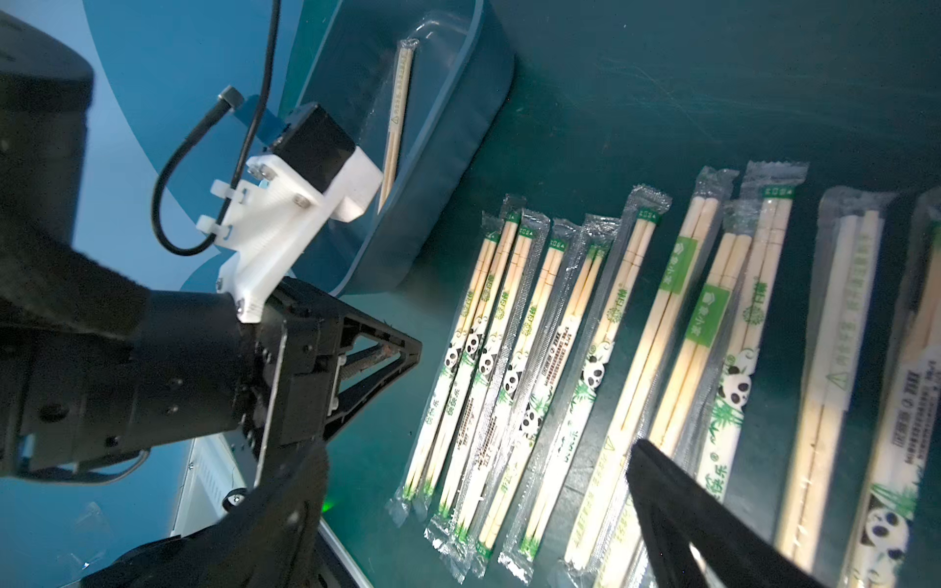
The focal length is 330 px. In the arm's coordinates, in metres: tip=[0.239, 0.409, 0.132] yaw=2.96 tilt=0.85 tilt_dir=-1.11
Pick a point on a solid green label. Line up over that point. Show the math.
Solid green label: at (684, 248)
Going straight down, the gripper lands at: (586, 409)
Gap right in the picture ~ 0.055 m
Gap up in the picture ~ 0.080 m
Picture right, in the arm's axes = (cos(yaw), sin(yaw)) = (cos(2.96), sin(2.96)) = (-0.984, 0.181)
Picture up, in the arm's axes = (-sin(yaw), cos(yaw)) = (-0.181, -0.984)
Move = gap right * picture right + gap up * picture up = 0.055 * (-0.984, 0.181) + 0.080 * (-0.181, -0.984) = (-0.069, -0.069) m
Goal = tip + move = (0.239, 0.409) + (-0.069, -0.069) = (0.170, 0.340) m
Length of the move = sqrt((-0.069)**2 + (-0.069)**2) = 0.098 m
Lined up before the move (within 0.02 m)? 0.098 >= 0.02, so no
